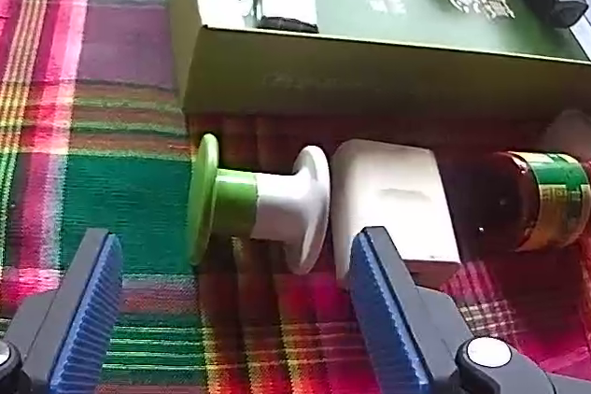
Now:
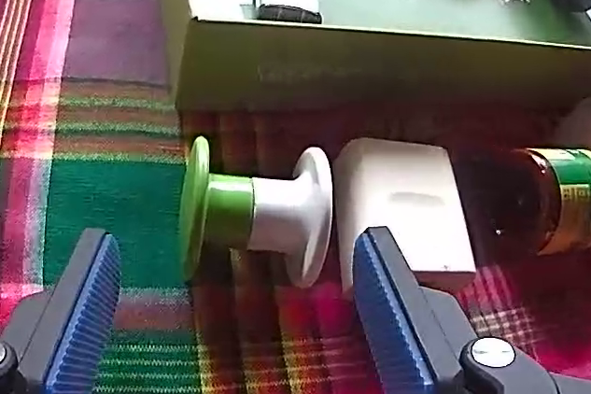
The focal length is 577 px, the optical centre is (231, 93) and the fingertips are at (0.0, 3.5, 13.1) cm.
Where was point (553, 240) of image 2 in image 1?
[531, 237]
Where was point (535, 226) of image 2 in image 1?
[516, 225]
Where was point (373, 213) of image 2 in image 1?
[367, 209]
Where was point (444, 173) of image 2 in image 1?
[431, 172]
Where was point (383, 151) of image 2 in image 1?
[375, 152]
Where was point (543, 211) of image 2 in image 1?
[524, 213]
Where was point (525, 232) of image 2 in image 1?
[506, 229]
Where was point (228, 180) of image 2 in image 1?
[234, 174]
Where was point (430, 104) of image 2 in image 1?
[420, 111]
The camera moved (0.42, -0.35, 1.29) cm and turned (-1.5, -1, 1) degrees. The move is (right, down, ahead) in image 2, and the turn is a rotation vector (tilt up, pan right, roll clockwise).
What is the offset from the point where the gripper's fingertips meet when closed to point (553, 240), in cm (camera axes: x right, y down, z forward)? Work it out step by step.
Match in image 1: (531, 237)
Lens distortion: too large to triangulate
Estimated depth: about 13.8 cm
Right of the camera: about 8.9 cm
Down from the camera: about 4.1 cm
Offset = (right, down, depth) - fingertips = (8.9, 4.1, 13.8) - (0.0, 3.5, 13.1) = (8.9, 0.6, 0.7) cm
Between the fingers? no
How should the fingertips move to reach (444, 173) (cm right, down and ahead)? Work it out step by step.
Match in image 1: (431, 172)
Lens distortion: large, but it mostly cancels out here
Corrected for the turn = (431, 172) rotated by (1.5, 1, -1) degrees = (443, 154)
Shift in y = 154 - 173 = -19 px
Pixels from centre = 154 - 93 = 61 px
Depth = (focal length * move down - pixels from centre * move ahead) / shift = (577 * (-0.35) - 61 * 1.29) / (-19) = (-201.95 - 78.69) / (-19) = -280.64 / (-19) = 14.8 cm
Right of the camera: about 5.8 cm
Down from the camera: about 2.2 cm
Offset = (right, down, depth) - fingertips = (5.8, 2.2, 14.8) - (0.0, 3.5, 13.1) = (5.8, -1.3, 1.7) cm
Between the fingers? no
